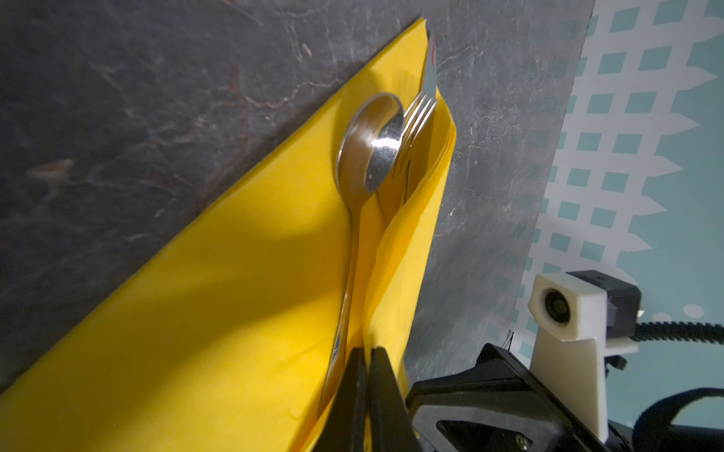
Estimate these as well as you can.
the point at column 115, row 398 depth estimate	7 centimeters
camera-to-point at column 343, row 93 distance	10 centimeters
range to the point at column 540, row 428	14 centimeters
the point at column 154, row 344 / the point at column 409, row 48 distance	15 centimeters
